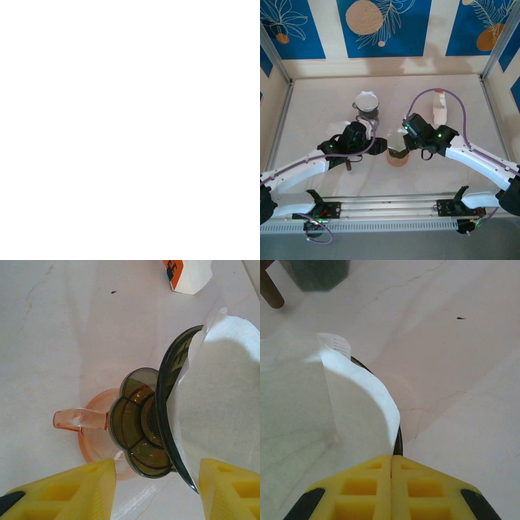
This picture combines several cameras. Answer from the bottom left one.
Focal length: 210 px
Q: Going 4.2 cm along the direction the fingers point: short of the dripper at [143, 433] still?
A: yes
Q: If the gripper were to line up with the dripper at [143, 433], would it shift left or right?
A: Confirmed: left.
